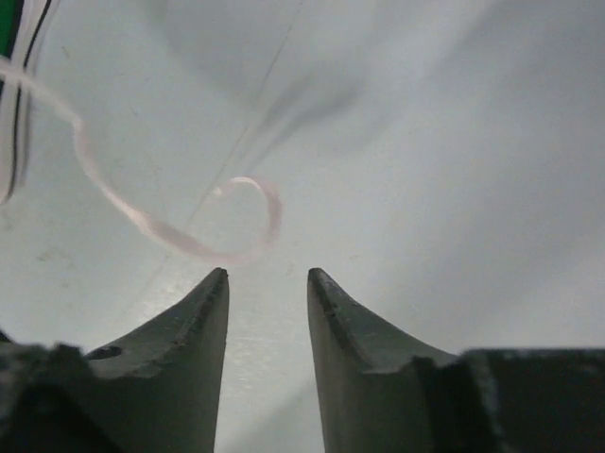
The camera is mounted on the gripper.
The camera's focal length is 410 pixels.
As for the point at (61, 43) and the point at (48, 192), the farther away is the point at (48, 192).
The direct distance between the point at (61, 43) and the point at (48, 192) works out to 100 mm.
The point at (320, 262) and the point at (203, 23) sit about 146 mm from each other.
The z-distance from the camera to the point at (271, 226) is 238 mm.
In this image, the depth of the point at (373, 131) is roughly 209 mm.
From the lens, the point at (203, 23) is about 210 mm away.
The z-distance from the camera to the point at (320, 262) is 239 mm.
